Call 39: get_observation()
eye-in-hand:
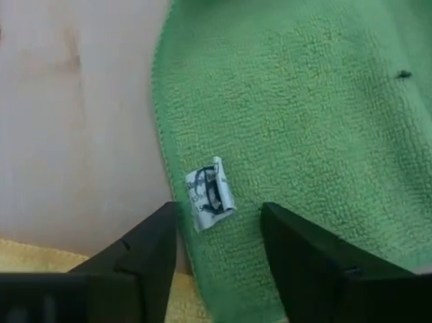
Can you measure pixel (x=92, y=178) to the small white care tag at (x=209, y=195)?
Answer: Around 4.3 centimetres
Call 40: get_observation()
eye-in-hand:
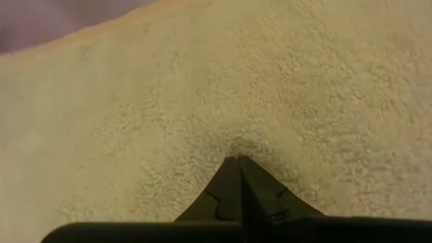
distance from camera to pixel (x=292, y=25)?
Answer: Around 10.8 centimetres
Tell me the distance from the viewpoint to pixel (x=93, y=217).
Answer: Around 12.0 centimetres
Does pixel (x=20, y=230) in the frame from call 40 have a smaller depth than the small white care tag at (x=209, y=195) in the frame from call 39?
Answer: No
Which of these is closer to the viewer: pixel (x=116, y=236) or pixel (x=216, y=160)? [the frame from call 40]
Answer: Pixel (x=116, y=236)
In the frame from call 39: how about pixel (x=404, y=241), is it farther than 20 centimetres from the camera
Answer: No
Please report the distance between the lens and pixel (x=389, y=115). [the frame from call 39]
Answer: Around 12.1 centimetres
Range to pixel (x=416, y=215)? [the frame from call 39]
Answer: Around 11.7 centimetres
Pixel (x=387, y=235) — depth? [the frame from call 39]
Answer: Around 11.4 centimetres
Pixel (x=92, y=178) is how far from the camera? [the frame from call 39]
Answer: Around 10.3 centimetres
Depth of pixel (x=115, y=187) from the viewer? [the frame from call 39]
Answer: Around 10.3 centimetres
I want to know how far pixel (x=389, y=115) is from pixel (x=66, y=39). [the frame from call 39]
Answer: Around 13.3 centimetres
